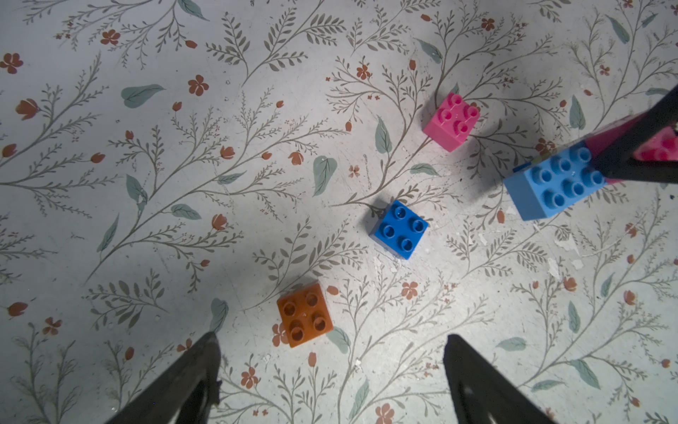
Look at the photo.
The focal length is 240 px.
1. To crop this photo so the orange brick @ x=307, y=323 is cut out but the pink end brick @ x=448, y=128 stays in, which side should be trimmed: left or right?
left
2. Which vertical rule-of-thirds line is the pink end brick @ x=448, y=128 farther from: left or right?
left
